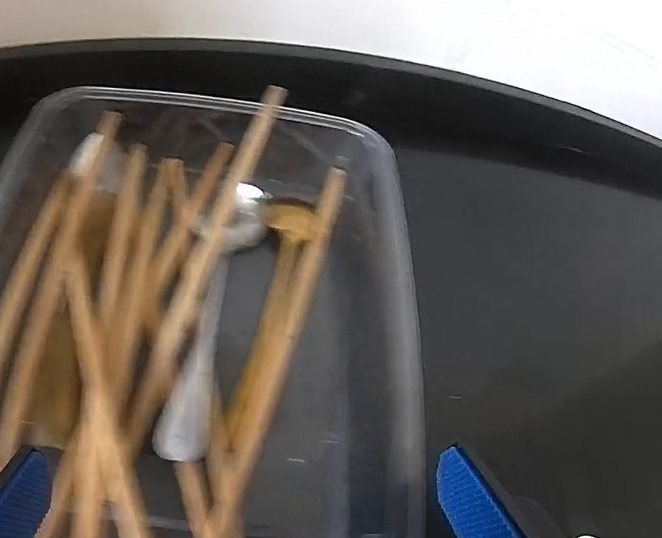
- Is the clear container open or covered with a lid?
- It is open, with some of the sticks poking out over its rim.
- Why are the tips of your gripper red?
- They aren't red; the gripper tips at the bottom of the view are blue.
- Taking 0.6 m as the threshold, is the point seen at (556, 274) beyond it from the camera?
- Nope
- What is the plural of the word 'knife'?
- The plural of 'knife' is 'knives'.
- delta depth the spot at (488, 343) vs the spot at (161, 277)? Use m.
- The spot at (488, 343) is 0.04 m farther back.
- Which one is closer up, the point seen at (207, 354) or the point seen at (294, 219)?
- The point seen at (207, 354) is closest.
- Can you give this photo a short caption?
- Wooden sticks and spoons lie jumbled in a clear plastic container on a dark surface.
